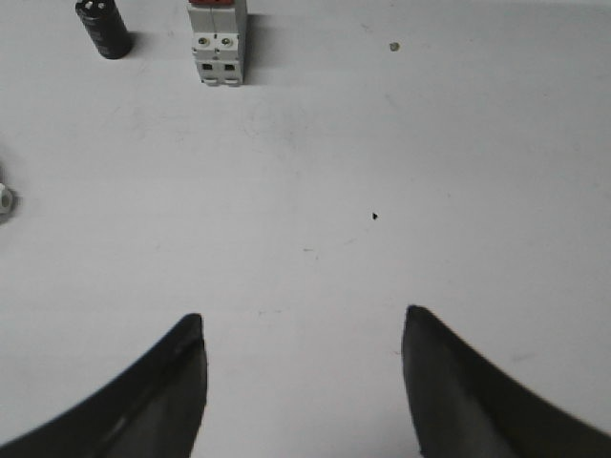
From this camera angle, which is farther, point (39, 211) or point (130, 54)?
point (130, 54)

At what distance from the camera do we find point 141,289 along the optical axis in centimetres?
32.8

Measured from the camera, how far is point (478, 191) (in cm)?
36.3

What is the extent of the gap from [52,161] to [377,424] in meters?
0.303

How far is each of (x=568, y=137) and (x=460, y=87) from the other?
0.311 ft

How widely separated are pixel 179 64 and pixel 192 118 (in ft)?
0.187

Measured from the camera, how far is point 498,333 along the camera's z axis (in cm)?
32.0

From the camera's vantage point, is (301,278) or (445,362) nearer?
(445,362)

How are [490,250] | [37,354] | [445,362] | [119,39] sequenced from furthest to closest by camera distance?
1. [119,39]
2. [490,250]
3. [37,354]
4. [445,362]

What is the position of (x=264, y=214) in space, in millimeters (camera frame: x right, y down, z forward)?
(-28, -3, 352)

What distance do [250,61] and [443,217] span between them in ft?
0.686

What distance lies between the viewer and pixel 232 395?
0.990ft

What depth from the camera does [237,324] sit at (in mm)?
319

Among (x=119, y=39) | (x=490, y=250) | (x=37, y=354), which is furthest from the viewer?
(x=119, y=39)

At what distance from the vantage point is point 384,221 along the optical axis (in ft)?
1.153

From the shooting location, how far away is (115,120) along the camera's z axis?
0.381 metres

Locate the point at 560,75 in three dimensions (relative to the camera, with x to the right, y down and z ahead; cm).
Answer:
(22.2, -12.2, 40.8)

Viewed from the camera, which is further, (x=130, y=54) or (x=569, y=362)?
(x=130, y=54)

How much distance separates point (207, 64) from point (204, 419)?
0.259 m

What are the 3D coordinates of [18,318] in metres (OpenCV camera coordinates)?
(-0.190, 0.067, 0.318)

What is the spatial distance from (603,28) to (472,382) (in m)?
0.473

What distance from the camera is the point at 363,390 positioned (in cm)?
30.4

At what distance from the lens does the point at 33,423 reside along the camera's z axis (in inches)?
11.54
